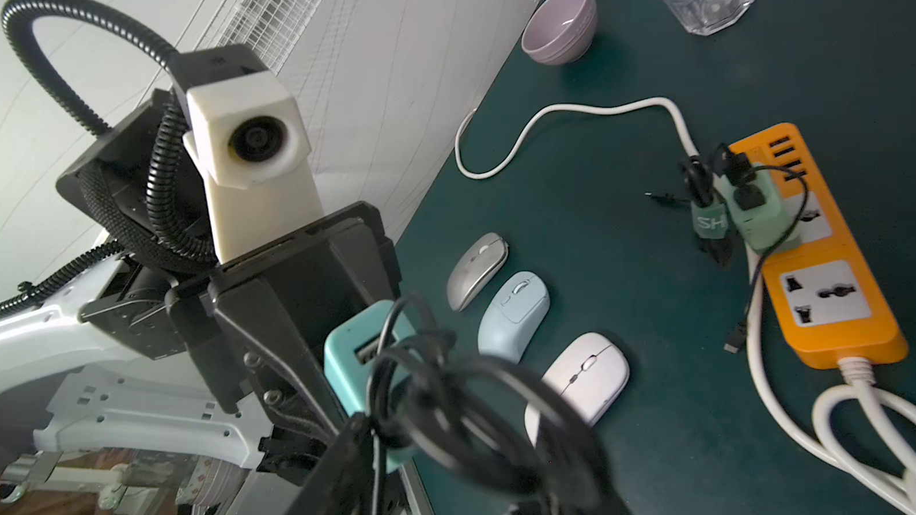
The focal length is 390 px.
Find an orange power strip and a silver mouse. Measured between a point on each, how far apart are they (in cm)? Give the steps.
Orange power strip: at (833, 313), depth ≈ 22.8 cm
Silver mouse: at (488, 255), depth ≈ 50.2 cm
Difference in the image plane ≈ 17.5 cm
Depth difference = 50.2 − 22.8 = 27.4 cm
Distance = √(difference in the image plane² + depth difference²) = √(17.5² + 27.4²) = 32.5 cm
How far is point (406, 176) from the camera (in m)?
0.776
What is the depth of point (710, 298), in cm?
31.0
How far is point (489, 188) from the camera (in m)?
0.607
